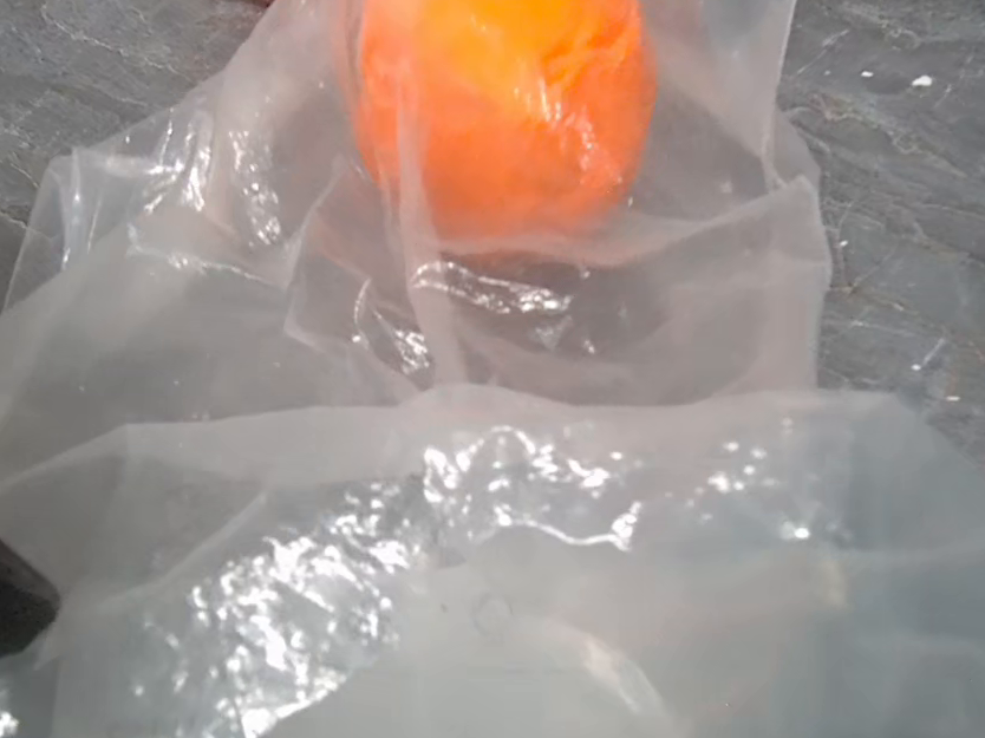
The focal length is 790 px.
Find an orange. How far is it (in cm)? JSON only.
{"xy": [507, 67], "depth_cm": 17.6}
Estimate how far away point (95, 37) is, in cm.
30.4
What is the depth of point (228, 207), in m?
0.232
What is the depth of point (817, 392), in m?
0.189
